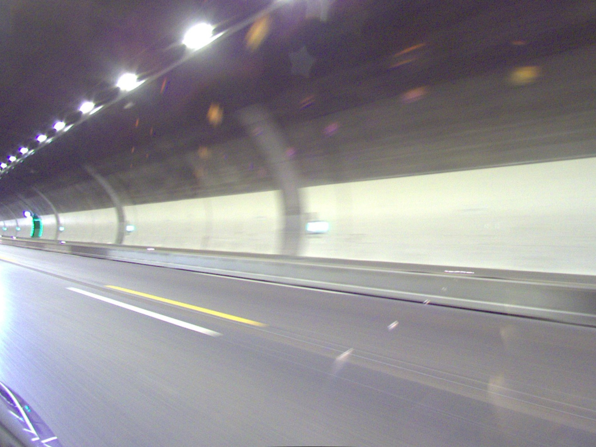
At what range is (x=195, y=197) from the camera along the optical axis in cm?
2237

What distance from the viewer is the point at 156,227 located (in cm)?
2623

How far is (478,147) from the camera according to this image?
1089 cm

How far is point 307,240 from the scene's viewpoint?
16.2m

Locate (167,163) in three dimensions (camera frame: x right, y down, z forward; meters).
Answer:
(-7.65, -3.40, 22.14)

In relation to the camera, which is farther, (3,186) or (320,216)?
(3,186)

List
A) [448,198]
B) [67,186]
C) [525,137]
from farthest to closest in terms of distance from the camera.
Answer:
[67,186] → [448,198] → [525,137]

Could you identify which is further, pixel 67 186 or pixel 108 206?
pixel 67 186

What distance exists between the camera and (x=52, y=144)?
27.3 metres

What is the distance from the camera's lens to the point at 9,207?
63.4 meters

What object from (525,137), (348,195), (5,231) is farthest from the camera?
(5,231)

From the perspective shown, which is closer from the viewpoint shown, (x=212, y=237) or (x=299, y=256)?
(x=299, y=256)

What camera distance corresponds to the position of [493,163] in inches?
425

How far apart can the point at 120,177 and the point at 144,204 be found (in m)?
2.56

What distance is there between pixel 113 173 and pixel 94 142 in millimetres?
3376

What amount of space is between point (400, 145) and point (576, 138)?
4.86 metres

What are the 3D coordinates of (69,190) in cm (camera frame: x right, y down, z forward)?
(-2197, -304, 3672)

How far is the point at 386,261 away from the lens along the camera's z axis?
41.3 feet

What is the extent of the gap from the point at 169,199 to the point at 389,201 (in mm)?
16083

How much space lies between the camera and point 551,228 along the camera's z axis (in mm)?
9929

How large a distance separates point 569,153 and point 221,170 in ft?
49.2

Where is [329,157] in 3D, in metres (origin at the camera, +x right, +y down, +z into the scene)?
(1.27, -2.52, 14.57)

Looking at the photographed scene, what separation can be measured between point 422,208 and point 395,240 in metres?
1.47
